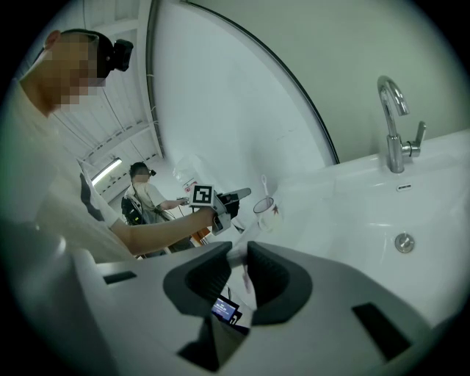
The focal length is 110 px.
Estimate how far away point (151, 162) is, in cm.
322.6
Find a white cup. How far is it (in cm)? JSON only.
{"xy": [266, 211], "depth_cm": 32.6}
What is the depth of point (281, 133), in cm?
42.9
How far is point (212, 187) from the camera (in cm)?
31.7
